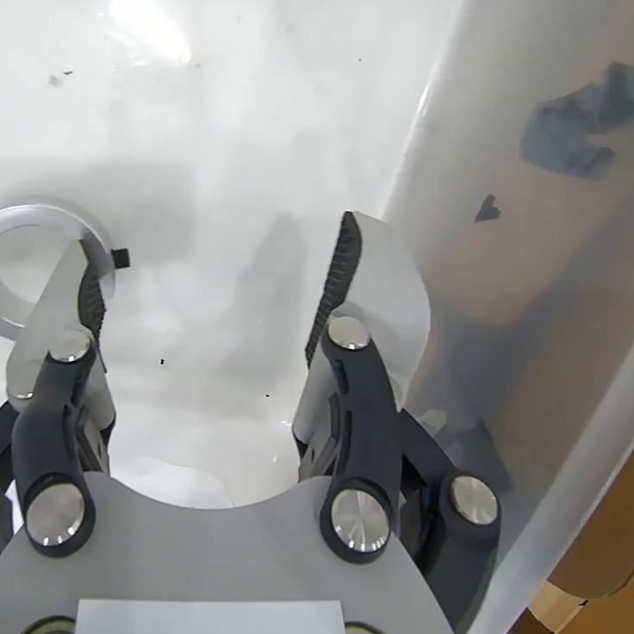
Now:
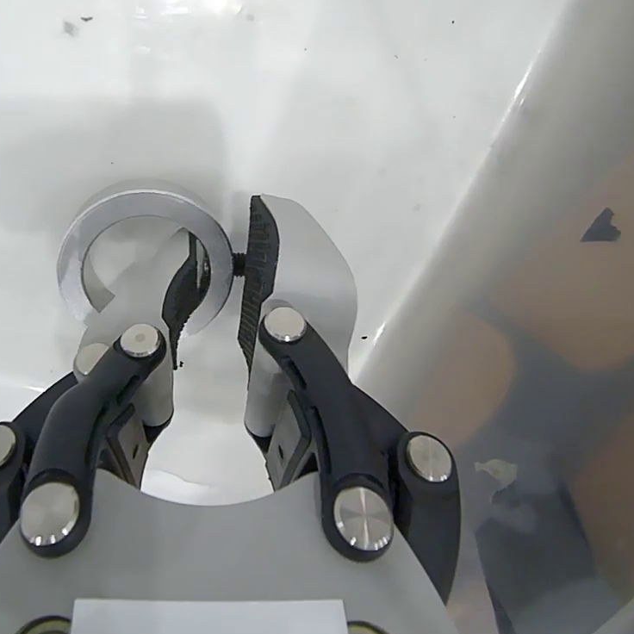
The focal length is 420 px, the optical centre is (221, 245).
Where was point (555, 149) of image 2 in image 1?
[453, 152]
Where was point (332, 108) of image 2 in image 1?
[271, 132]
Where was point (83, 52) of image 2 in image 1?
[65, 100]
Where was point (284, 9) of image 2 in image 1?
[225, 58]
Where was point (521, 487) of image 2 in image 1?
[450, 429]
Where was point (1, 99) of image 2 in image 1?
out of view
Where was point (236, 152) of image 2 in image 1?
[195, 173]
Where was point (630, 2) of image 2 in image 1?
[498, 32]
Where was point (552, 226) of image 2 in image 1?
[455, 214]
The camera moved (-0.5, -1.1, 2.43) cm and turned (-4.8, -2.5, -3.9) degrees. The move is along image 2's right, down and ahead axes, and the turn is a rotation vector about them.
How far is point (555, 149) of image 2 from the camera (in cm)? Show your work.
Match in image 1: (453, 152)
Lens distortion: too large to triangulate
Depth by eye ≈ 11.2 cm
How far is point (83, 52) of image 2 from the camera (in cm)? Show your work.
Match in image 1: (65, 100)
Lens distortion: small
Corrected for the turn = (65, 100) rotated by (4.8, 2.5, 3.9) degrees = (92, 52)
Disparity in x = 92 − 83 = 9 px, too small to triangulate
Depth by eye ≈ 10.6 cm
